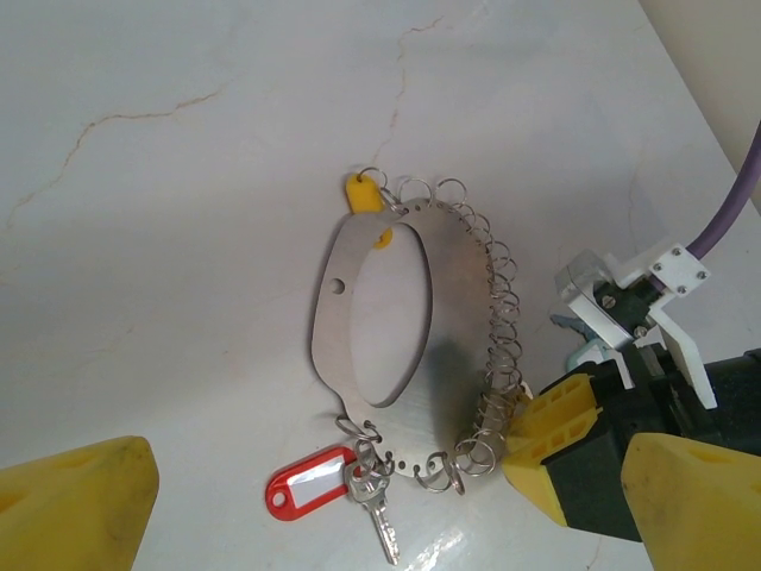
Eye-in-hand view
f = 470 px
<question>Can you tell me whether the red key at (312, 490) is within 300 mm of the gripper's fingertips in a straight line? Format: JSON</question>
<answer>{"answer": true}</answer>
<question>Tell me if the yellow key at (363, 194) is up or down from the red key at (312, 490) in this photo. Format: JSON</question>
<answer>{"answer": "up"}</answer>
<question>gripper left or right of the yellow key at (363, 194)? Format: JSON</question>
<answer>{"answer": "right"}</answer>
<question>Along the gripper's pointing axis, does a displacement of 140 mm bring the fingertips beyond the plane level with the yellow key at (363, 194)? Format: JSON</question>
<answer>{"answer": false}</answer>
